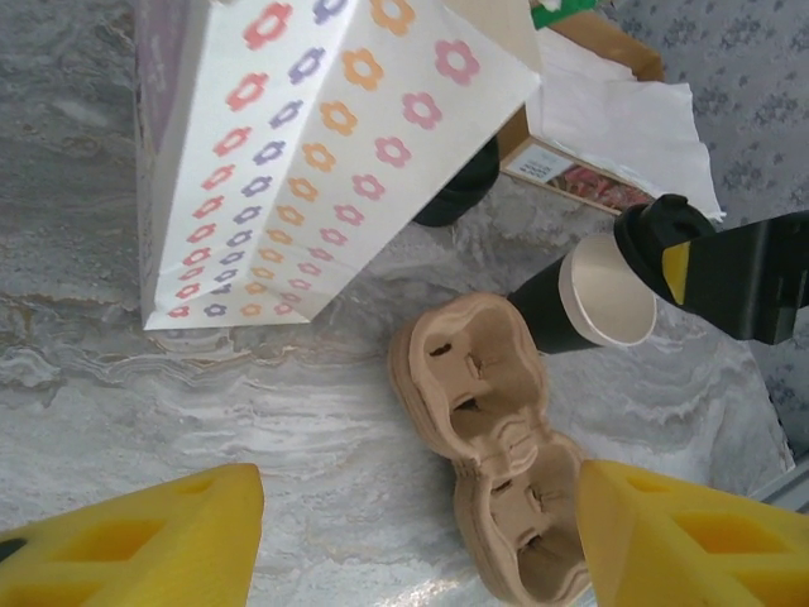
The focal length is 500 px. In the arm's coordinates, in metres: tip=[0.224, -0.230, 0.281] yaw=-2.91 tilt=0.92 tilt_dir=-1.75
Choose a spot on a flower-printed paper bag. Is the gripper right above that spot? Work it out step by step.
Flower-printed paper bag: pixel (316, 152)
Spot straight below the gripper: (223, 493)
Offset right in the picture ≈ -0.007 m, after correcting for the viewing angle (in raw pixels, the point is right of the landing spot)
Offset up in the picture ≈ 0.126 m
Picture right, in the arm's axes = (cos(yaw), sin(yaw)) = (cos(-2.91), sin(-2.91)) = (-0.973, -0.230)
Picture up, in the arm's axes = (-sin(yaw), cos(yaw)) = (0.230, -0.973)
Move = offset right × picture right + offset up × picture up = -0.007 × (-0.973, -0.230) + 0.126 × (0.230, -0.973) = (0.036, -0.121) m
Target = tip + move = (0.224, -0.230) + (0.036, -0.121) = (0.260, -0.351) m
Length of the move = √(0.036² + (-0.121)²) = 0.126 m
Lined up (within 0.02 m)? 0.126 ≥ 0.02, so no
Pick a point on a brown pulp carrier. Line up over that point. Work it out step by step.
Brown pulp carrier: pixel (492, 429)
Spot straight below the gripper: (223, 493)
Offset right in the picture ≈ 0.159 m
Offset up in the picture ≈ 0.042 m
Picture right, in the arm's axes = (cos(yaw), sin(yaw)) = (cos(-2.91), sin(-2.91)) = (-0.973, -0.230)
Picture up, in the arm's axes = (-sin(yaw), cos(yaw)) = (0.230, -0.973)
Move = offset right × picture right + offset up × picture up = 0.159 × (-0.973, -0.230) + 0.042 × (0.230, -0.973) = (-0.145, -0.077) m
Target = tip + move = (0.224, -0.230) + (-0.145, -0.077) = (0.079, -0.307) m
Length of the move = √((-0.145)² + (-0.077)²) = 0.164 m
Already lined up (within 0.02 m)? 0.164 ≥ 0.02, so no
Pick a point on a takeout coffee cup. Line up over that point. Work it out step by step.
Takeout coffee cup: pixel (594, 297)
Spot straight below the gripper: (223, 493)
Offset right in the picture ≈ 0.266 m
Offset up in the picture ≈ 0.156 m
Picture right, in the arm's axes = (cos(yaw), sin(yaw)) = (cos(-2.91), sin(-2.91)) = (-0.973, -0.230)
Picture up, in the arm's axes = (-sin(yaw), cos(yaw)) = (0.230, -0.973)
Move = offset right × picture right + offset up × picture up = 0.266 × (-0.973, -0.230) + 0.156 × (0.230, -0.973) = (-0.223, -0.213) m
Target = tip + move = (0.224, -0.230) + (-0.223, -0.213) = (0.001, -0.443) m
Length of the move = √((-0.223)² + (-0.213)²) = 0.308 m
Already lined up (within 0.02 m)? 0.308 ≥ 0.02, so no
